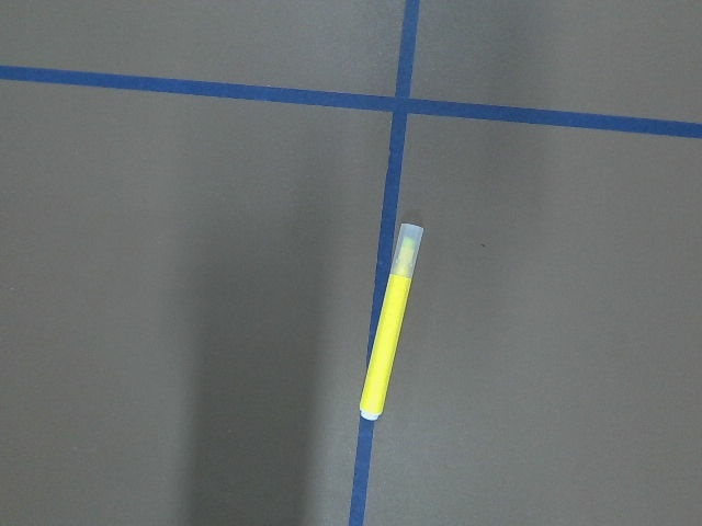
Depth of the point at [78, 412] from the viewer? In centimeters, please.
I'd say 36.3 cm.
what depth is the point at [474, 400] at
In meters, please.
Roughly 0.347 m from the viewpoint.
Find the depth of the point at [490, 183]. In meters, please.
0.347 m, roughly.
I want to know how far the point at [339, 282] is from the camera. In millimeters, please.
The point at [339, 282] sits about 353 mm away.
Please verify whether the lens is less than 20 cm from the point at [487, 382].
no
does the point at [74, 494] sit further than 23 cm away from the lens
yes
